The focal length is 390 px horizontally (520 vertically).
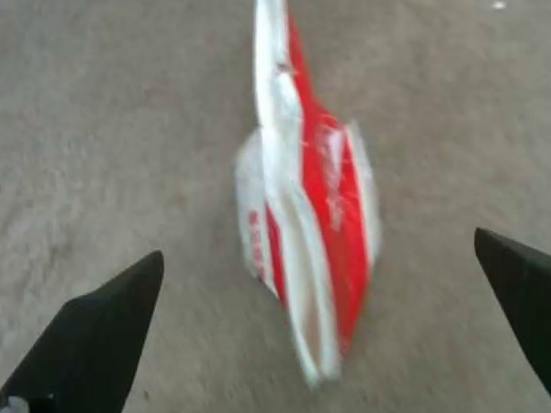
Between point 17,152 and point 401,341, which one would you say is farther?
point 17,152

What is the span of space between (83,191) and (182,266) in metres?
0.075

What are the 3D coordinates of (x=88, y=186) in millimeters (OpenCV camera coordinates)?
(-117, -9, 248)

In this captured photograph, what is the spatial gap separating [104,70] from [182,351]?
15.8 cm

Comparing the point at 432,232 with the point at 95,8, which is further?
the point at 95,8

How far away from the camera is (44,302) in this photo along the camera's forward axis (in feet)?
0.741

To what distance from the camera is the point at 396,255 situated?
229 millimetres

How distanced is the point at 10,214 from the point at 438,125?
10.77 inches

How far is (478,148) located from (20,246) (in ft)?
0.943

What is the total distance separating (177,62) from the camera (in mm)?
274

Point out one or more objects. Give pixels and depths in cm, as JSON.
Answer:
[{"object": "carton", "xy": [309, 220], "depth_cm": 16.9}]

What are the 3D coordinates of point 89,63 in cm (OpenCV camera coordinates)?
(-13.0, -7.5, 27.6)

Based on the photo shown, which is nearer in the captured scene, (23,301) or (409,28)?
(23,301)

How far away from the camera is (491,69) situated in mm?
266

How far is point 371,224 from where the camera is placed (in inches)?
9.00

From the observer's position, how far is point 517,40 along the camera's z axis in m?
0.272

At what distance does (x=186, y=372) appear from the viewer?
0.212 meters

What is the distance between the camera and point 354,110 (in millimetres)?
260
